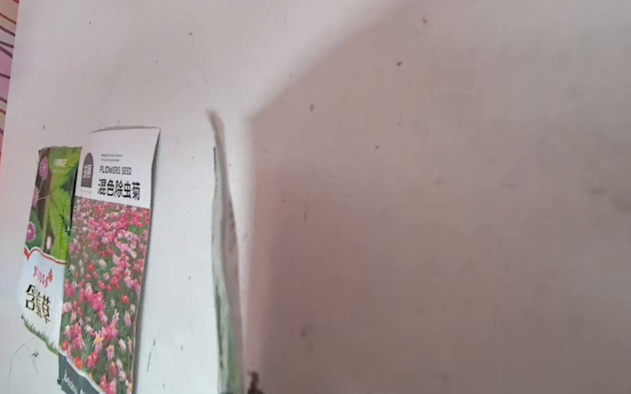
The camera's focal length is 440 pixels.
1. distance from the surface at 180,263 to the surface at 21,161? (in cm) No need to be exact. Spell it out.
Thirty-two centimetres
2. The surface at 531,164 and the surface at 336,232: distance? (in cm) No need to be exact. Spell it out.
Six centimetres
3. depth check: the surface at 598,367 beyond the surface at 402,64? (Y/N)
N
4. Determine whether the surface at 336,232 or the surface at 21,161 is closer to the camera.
The surface at 336,232
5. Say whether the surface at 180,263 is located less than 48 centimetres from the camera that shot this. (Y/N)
Y
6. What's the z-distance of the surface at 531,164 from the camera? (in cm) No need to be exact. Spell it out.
Twelve centimetres
